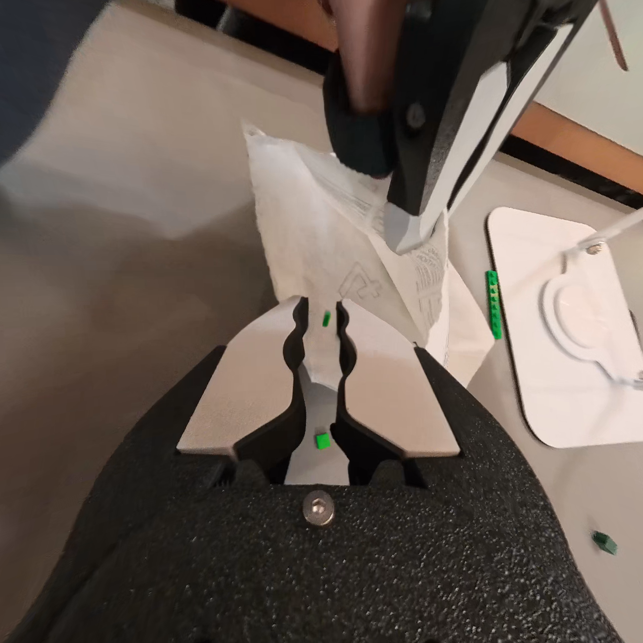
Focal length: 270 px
Prompt: How far is the spot at <441, 30> located from the spot at <142, 74>, in centimetres? No need to be exact.
Response: 26 cm

Prompt: Can you tell how far the spot at <142, 74> is from the camera, in centimetres? No need to be exact.
Response: 21 cm

Prompt: The spot at <134, 259> or the spot at <472, 111>: which one is farther away from the camera?
Response: the spot at <134, 259>

Prompt: What's the z-distance of the spot at <536, 272> from the camera, in centimetres? No need to be exact.
Response: 26 cm

Prompt: How far back from the lens is the spot at <441, 30>, in centimetres? No need to be exact.
Response: 5 cm

